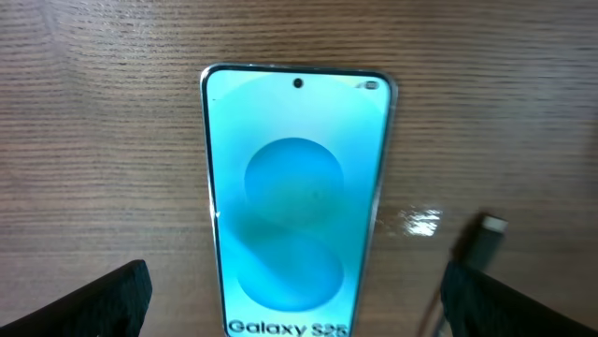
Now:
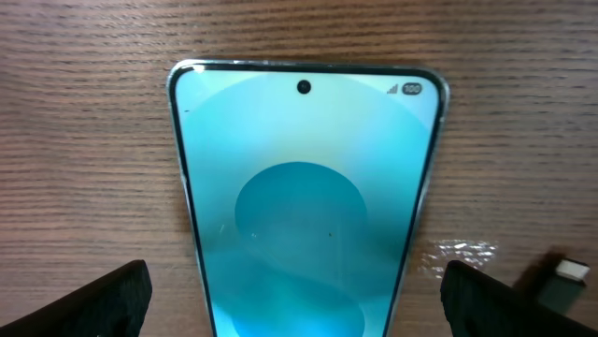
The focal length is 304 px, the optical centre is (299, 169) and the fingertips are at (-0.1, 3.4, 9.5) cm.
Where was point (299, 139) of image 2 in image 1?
[294, 120]
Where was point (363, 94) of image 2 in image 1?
[339, 88]
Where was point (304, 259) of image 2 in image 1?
[296, 217]
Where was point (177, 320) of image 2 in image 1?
[188, 281]
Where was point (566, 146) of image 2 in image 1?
[482, 129]
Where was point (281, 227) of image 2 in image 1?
[278, 190]
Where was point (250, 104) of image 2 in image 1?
[260, 95]
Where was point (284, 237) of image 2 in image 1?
[281, 198]
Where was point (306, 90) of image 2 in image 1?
[299, 85]
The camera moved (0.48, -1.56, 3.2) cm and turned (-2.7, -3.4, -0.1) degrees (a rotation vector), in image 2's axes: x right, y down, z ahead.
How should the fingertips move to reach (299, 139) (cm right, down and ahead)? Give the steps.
In image 1: (294, 120)
Lens distortion: small
With the camera's turn undone = (294, 120) rotated by (2.7, 3.4, 0.1) degrees = (312, 105)
Parallax in y = 105 - 139 = -34 px
Pixels from centre = 105 - 169 = -64 px
Depth = (focal length * move down - pixels from centre * move ahead) / parallax = (304 * (-1.56) - (-64) * 3.2) / (-34) = (-474.24 - (-204.8)) / (-34) = -269.44 / (-34) = 7.9 cm
Right of the camera = (x - centre x) * depth / focal length = (299 - 299) * 7.9 / 304 = 0.0 cm
Down from the camera = (y - centre y) * depth / focal length = (139 - 169) * 7.9 / 304 = -0.8 cm
From the fingertips = (right, down, depth) - fingertips = (0.0, -0.8, 7.9) - (-0.1, 3.4, 9.5) = (0.1, -4.2, -1.6) cm
Between the fingers? no
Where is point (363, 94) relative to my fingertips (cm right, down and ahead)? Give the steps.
In image 1: (339, 88)
Lens distortion: small
With the camera's turn undone = (339, 88) rotated by (2.7, 3.4, 0.1) degrees = (358, 72)
Parallax in y = 72 - 94 = -22 px
Pixels from centre = 72 - 169 = -97 px
Depth = (focal length * move down - pixels from centre * move ahead) / parallax = (304 * (-1.56) - (-97) * 3.2) / (-22) = (-474.24 - (-310.4)) / (-22) = -163.84 / (-22) = 7.4 cm
Right of the camera = (x - centre x) * depth / focal length = (363 - 299) * 7.4 / 304 = 1.6 cm
Down from the camera = (y - centre y) * depth / focal length = (94 - 169) * 7.4 / 304 = -1.8 cm
From the fingertips = (right, down, depth) - fingertips = (1.6, -1.8, 7.4) - (-0.1, 3.4, 9.5) = (1.7, -5.2, -2.1) cm
Between the fingers? no
